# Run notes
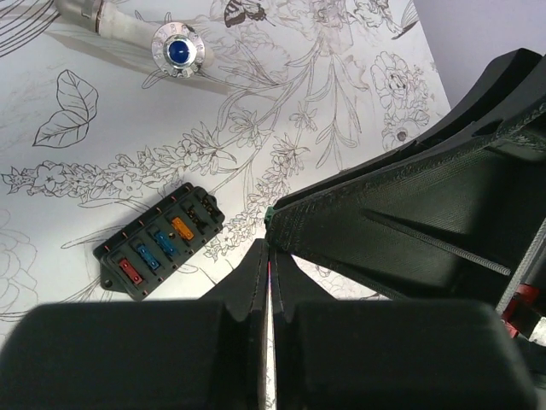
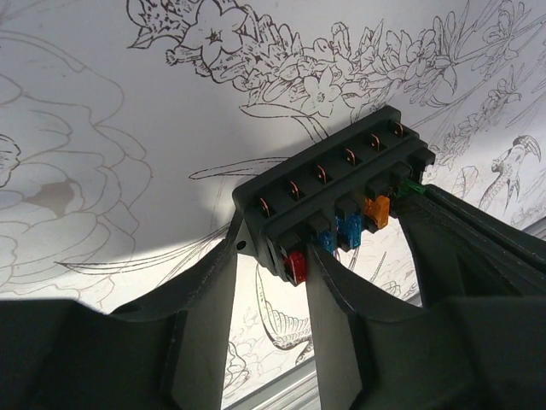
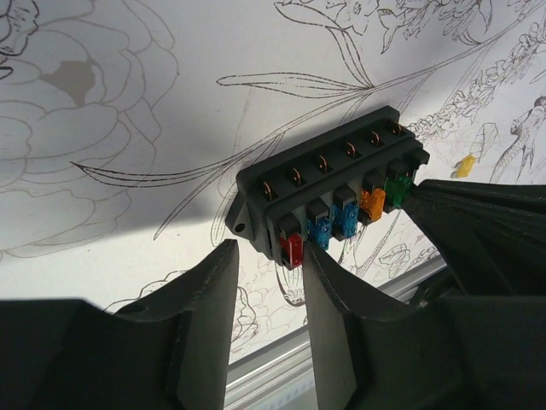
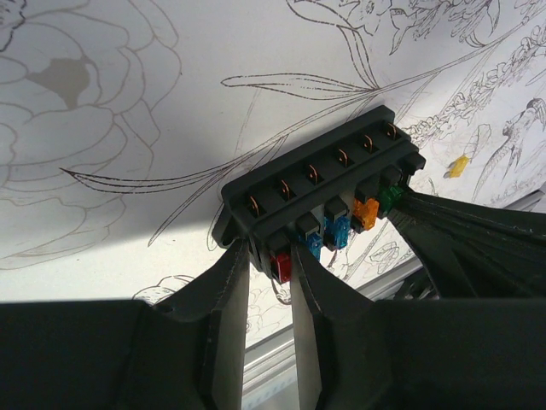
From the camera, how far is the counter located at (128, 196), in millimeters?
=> 118 mm
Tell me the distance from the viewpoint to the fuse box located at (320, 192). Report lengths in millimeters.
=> 144 mm
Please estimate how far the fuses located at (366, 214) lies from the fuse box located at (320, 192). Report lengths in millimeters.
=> 26 mm
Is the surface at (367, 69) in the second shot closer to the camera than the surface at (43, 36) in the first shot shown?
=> Yep
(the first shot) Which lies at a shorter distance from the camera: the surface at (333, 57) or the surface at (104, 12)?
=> The surface at (104, 12)
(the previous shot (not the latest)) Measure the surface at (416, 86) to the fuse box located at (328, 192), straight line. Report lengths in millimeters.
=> 88 mm
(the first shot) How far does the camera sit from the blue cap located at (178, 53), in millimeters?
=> 238 mm
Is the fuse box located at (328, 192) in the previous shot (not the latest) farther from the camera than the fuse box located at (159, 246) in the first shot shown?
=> Nope
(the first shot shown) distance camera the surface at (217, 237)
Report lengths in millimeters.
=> 305 mm
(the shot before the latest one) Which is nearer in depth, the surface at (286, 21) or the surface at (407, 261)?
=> The surface at (286, 21)
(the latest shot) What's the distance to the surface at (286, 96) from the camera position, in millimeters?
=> 129 mm
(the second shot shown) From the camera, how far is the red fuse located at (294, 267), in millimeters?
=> 138 mm
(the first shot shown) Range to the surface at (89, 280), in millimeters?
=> 244 mm
